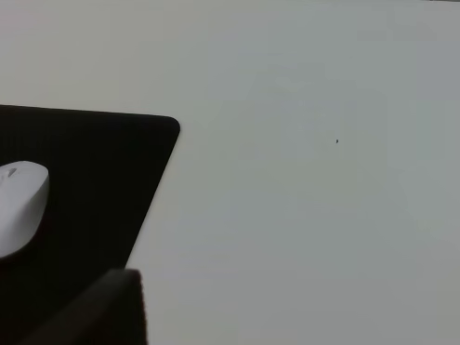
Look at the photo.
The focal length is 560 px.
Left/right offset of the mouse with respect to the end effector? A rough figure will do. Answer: It's 21 cm to the left.
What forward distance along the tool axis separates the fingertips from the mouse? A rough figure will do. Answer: 29 cm or so.
